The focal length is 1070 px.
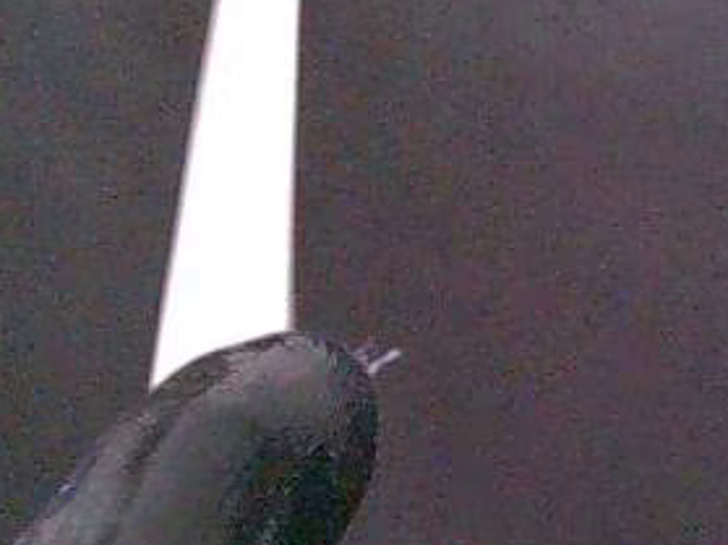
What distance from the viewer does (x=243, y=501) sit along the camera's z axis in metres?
0.073

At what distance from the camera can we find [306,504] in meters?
0.079

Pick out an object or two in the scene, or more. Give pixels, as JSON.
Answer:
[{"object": "white strip", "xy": [238, 100]}]

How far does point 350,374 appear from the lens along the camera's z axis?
0.095 m

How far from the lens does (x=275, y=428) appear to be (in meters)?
0.081

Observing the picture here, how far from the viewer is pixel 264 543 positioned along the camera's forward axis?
7.4 centimetres
